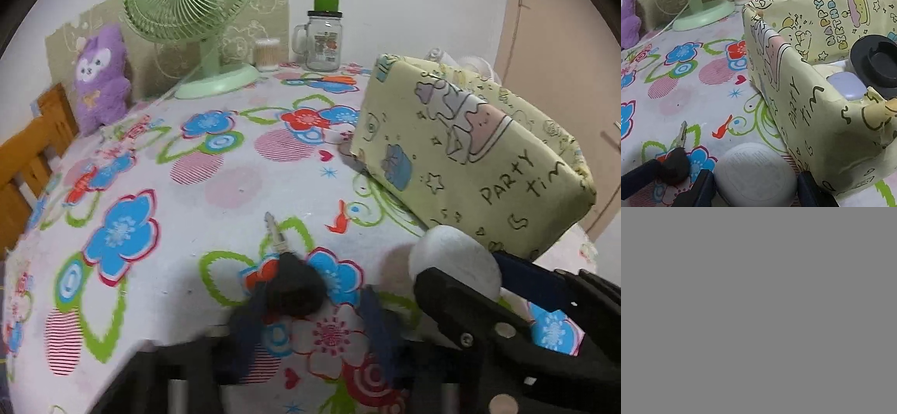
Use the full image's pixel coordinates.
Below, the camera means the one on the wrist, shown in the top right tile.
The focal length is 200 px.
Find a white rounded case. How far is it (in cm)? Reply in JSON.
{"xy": [757, 188], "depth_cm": 10.8}
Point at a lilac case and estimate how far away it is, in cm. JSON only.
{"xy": [846, 85], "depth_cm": 16.7}
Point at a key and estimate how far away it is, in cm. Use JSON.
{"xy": [674, 167], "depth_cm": 16.8}
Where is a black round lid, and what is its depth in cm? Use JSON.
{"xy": [881, 62], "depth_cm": 14.9}
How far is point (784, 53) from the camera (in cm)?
9.0
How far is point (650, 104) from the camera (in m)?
0.249
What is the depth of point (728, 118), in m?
0.204
